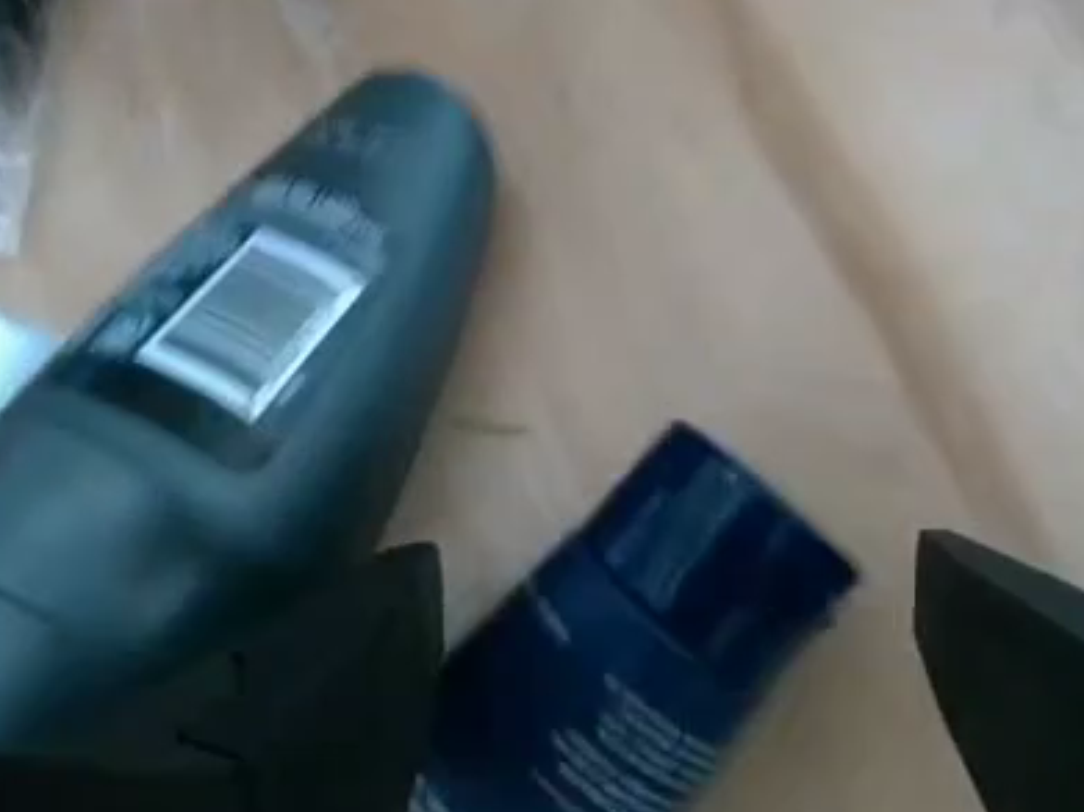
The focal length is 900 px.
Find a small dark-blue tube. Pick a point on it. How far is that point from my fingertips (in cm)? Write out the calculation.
Where the fingertips would meet: pixel (672, 564), depth ≈ 11.0 cm
Small dark-blue tube: pixel (652, 630), depth ≈ 9.4 cm
Ahead = object depth - fingertip depth = 9.4 - 11.0 = -1.6 cm
Right of the fingertips ≈ -0.3 cm
Down from the fingertips ≈ 0.4 cm
Straight-line distance = √(ahead² + right² + down²) = √((-1.6)² + (-0.3)² + 0.4²) = 1.7 cm
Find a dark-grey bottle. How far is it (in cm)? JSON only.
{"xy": [198, 455], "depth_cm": 9.5}
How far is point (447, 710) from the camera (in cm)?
9.9
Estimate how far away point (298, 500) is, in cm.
10.1
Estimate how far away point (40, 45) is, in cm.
15.6
